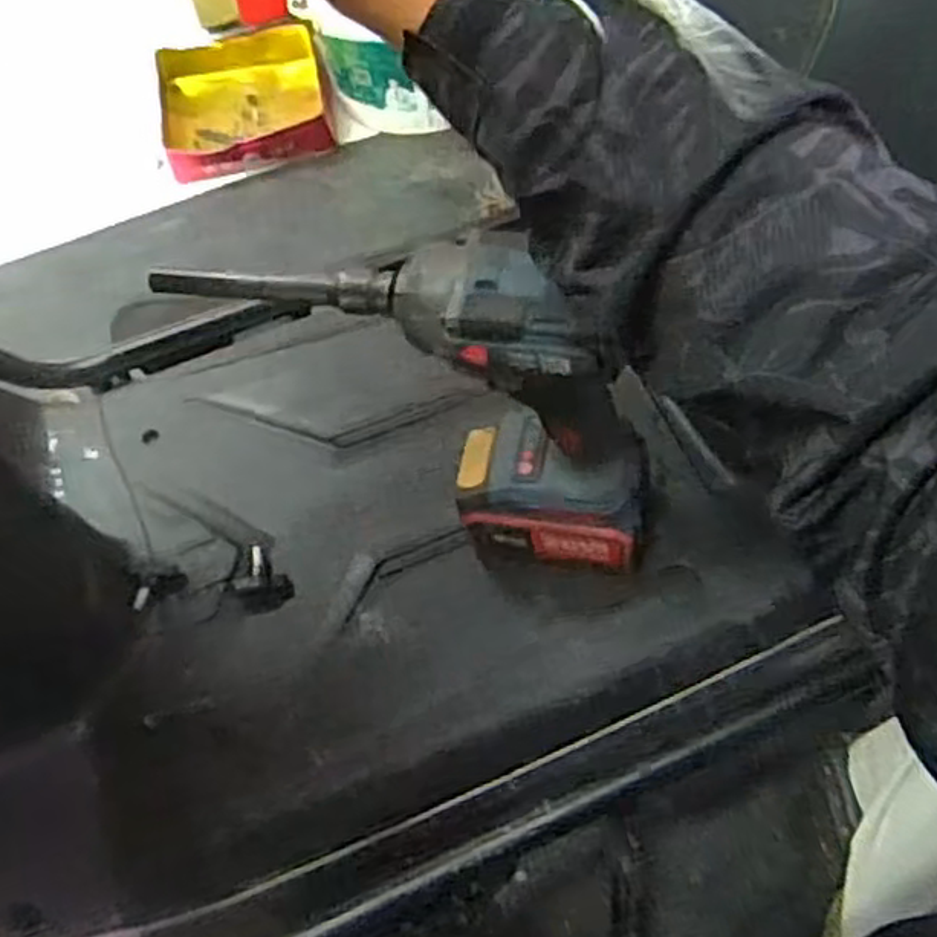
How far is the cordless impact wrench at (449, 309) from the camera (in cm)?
55.3
